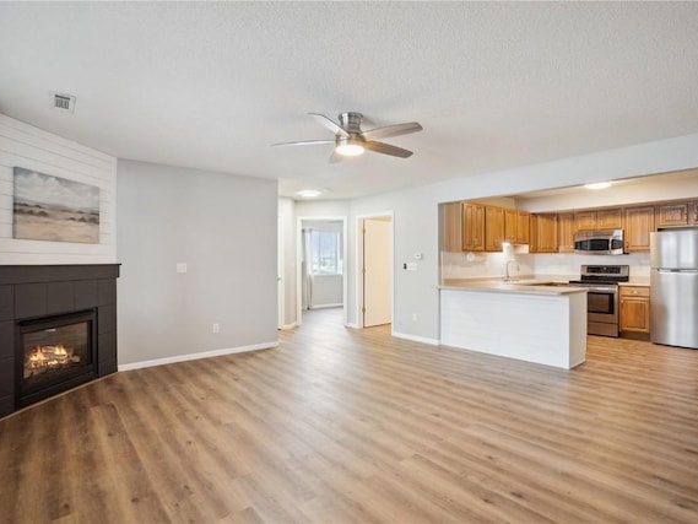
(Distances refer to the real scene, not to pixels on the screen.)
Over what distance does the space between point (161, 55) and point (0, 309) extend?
2.58m

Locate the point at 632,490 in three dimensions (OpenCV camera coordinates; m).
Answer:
(1.57, 1.27, 2.12)

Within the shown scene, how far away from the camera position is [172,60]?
90.5 inches

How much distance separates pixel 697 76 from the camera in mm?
2462

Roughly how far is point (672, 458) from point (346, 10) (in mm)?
3271

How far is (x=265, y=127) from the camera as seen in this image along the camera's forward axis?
339 centimetres

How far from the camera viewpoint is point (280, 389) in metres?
3.83

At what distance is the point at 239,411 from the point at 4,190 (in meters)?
2.72

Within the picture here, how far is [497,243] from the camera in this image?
20.9ft

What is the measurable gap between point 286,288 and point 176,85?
504 cm

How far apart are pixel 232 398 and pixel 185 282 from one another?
196cm

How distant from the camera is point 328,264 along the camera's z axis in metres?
10.8

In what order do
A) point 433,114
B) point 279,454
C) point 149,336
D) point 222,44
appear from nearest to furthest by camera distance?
point 222,44
point 279,454
point 433,114
point 149,336

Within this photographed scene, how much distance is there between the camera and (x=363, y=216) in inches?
279

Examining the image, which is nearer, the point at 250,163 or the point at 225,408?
the point at 225,408

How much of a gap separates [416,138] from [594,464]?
9.56ft

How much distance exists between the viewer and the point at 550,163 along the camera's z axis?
177 inches

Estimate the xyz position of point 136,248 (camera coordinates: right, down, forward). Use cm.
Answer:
(-252, -16, 460)

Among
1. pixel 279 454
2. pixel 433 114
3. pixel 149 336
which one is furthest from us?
pixel 149 336

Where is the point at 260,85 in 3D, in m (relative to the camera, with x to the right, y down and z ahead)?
(-0.59, -1.19, 2.60)

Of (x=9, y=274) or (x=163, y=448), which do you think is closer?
(x=163, y=448)

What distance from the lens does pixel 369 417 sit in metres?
3.13

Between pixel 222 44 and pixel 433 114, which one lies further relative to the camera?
pixel 433 114
